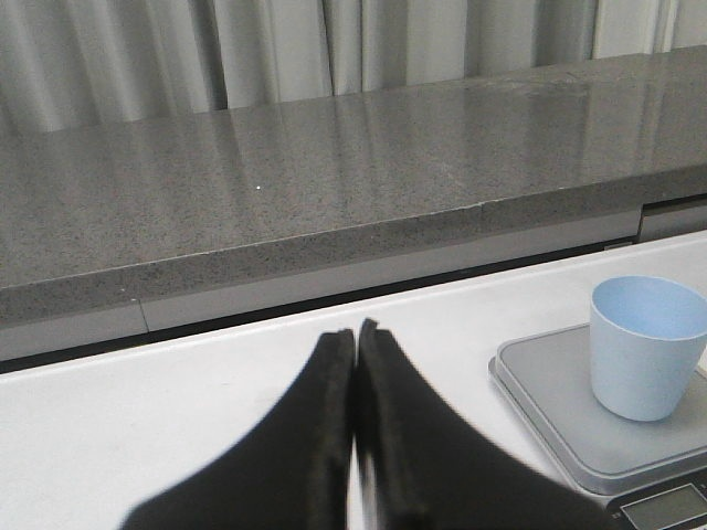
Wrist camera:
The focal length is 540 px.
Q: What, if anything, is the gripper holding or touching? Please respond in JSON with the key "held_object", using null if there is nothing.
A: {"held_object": null}
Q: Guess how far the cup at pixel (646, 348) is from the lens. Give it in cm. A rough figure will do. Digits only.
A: 35
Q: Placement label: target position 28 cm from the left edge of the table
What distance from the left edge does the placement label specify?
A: The label specifies 28 cm.
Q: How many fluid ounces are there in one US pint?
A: 16 US fluid ounces.
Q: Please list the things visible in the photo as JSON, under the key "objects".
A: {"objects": ["light blue cup", "grey scale with a small display", "white surface", "speckled grey stone ledge", "pale curtains", "dark gripper"]}
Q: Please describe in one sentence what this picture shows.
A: A dark gripper points over a white surface towards a speckled grey stone ledge, with a light blue cup resting on a grey kitchen scale at the right and pale curtains in the background.
